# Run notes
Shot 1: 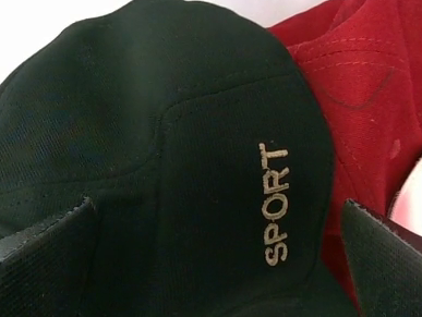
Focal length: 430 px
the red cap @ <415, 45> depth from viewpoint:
18.4 cm
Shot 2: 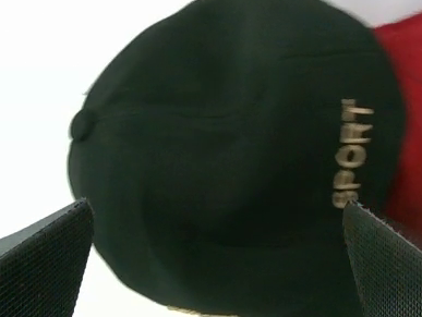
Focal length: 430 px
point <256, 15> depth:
20.4 cm
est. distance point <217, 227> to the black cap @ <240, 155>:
3.2 cm
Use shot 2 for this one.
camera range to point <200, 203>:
18.1 cm
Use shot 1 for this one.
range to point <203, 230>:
15.1 cm
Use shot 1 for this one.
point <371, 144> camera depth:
16.2 cm
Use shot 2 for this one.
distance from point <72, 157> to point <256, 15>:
11.2 cm
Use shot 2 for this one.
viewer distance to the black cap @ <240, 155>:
18.1 cm
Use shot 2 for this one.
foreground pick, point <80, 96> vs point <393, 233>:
Point <393, 233>
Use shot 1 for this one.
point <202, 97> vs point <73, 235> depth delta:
2.7 cm
